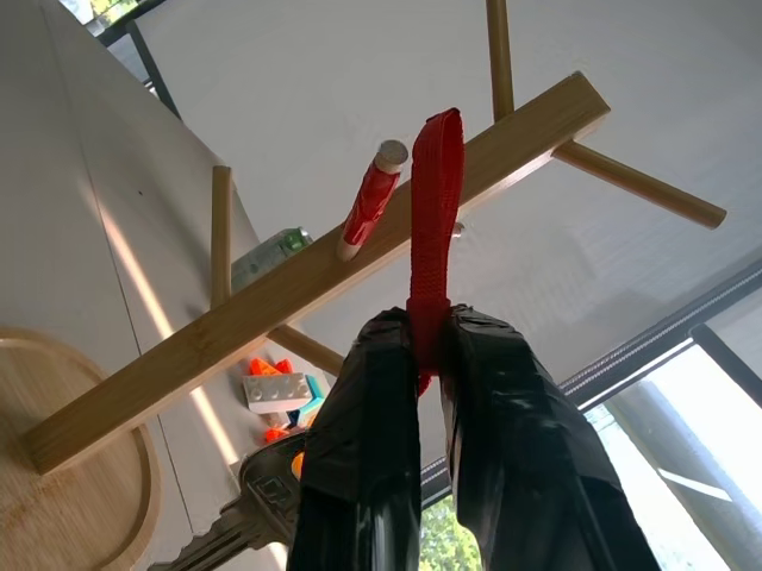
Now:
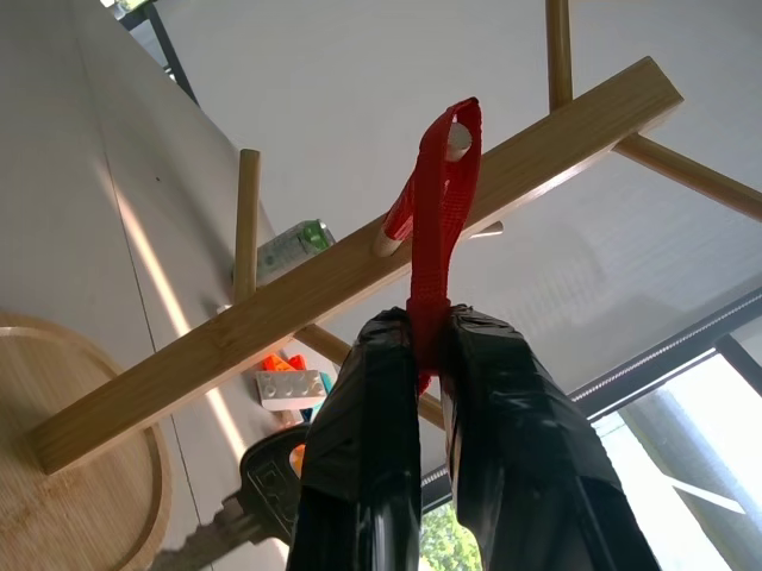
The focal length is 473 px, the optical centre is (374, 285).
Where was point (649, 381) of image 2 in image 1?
[631, 372]
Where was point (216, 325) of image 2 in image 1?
[194, 328]
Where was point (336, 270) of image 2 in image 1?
[303, 274]
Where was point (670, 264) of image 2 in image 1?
[647, 258]
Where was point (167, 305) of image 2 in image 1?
[153, 314]
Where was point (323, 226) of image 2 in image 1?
[304, 234]
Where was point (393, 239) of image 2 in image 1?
[352, 244]
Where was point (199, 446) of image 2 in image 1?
[187, 448]
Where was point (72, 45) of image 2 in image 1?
[52, 66]
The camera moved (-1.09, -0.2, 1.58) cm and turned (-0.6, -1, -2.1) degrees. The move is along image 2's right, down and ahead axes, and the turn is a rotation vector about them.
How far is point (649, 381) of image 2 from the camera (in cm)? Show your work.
Match in image 1: (631, 372)
Lens distortion: small
With the camera's turn undone = (631, 372) rotated by (0.6, 1, 2.1) degrees = (638, 377)
Shift in x = 638 - 649 = -11 px
Pixels from centre = 638 - 374 = 264 px
Depth = (focal length × move right - pixels from centre × move ahead) / shift = (473 × (-1.09) - 264 × 1.58) / (-11) = (-515.57 - 417.12) / (-11) = -932.69 / (-11) = 84.8 cm
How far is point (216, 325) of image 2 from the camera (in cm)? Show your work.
Match in image 1: (194, 328)
Lens distortion: small
With the camera's turn undone = (194, 328) rotated by (0.6, 1, 2.1) degrees = (202, 316)
Shift in x = 202 - 216 = -14 px
Pixels from centre = 202 - 374 = -172 px
Depth = (focal length × move right - pixels from centre × move ahead) / shift = (473 × (-1.09) - (-172) × 1.58) / (-14) = (-515.57 - (-271.76)) / (-14) = -243.81 / (-14) = 17.4 cm
